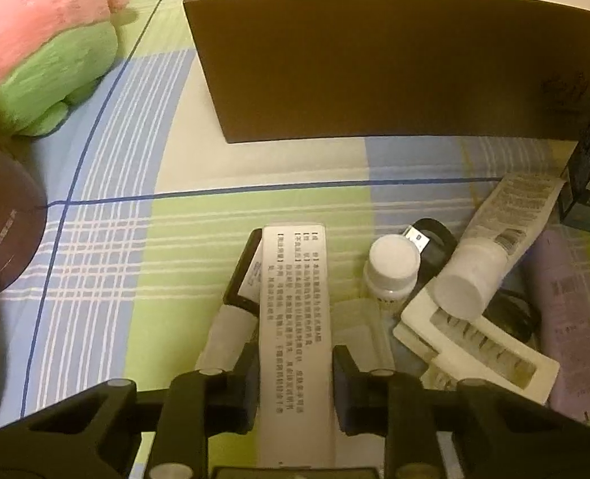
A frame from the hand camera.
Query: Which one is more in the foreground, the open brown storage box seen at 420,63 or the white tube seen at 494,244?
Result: The white tube
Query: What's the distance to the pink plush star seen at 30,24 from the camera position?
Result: About 24.0 cm
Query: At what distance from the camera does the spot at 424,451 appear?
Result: About 6.5 cm
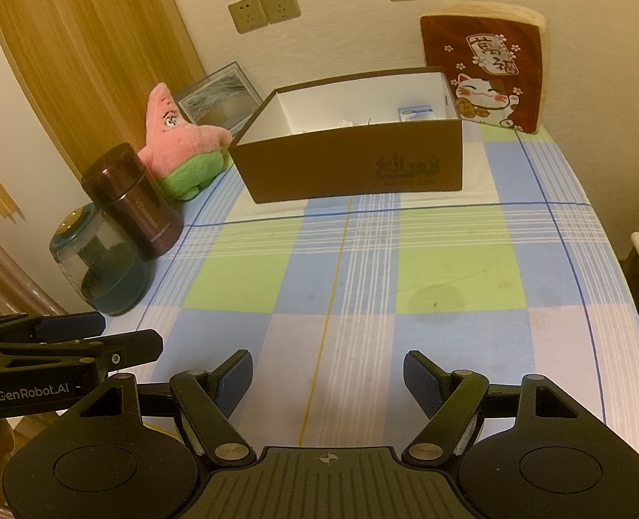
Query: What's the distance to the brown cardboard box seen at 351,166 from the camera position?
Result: About 45.9 cm
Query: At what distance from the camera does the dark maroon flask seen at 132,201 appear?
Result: About 46.2 cm
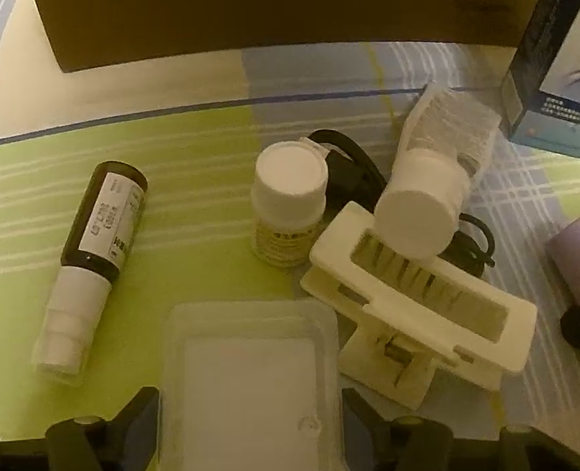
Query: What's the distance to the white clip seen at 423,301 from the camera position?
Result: About 16.6 cm
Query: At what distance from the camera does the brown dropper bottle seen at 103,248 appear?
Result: About 17.2 cm
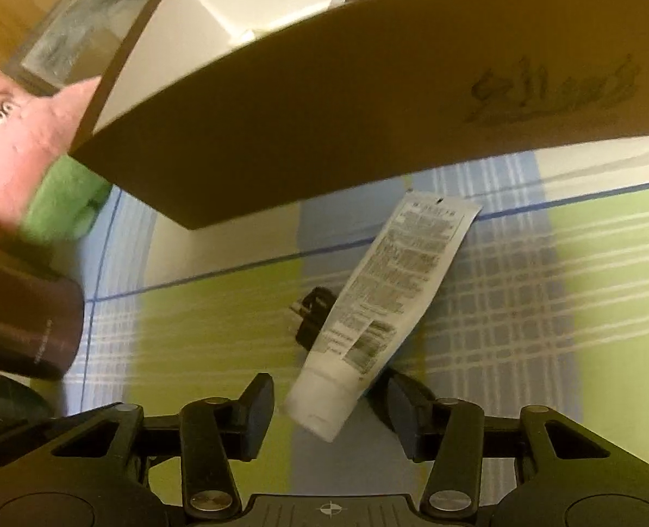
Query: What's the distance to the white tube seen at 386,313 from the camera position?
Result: About 17.2 cm
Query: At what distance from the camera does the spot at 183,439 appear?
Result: About 7.6 cm
